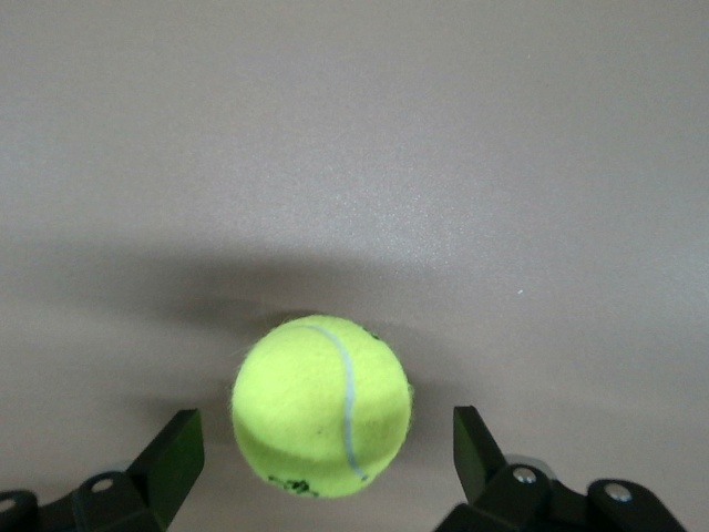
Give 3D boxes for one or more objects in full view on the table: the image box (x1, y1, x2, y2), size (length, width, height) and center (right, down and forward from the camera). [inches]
- yellow tennis ball: [232, 316, 412, 498]; [2.5, 2.3, 2.1]; [-0.5, 1.9, 6.5] in

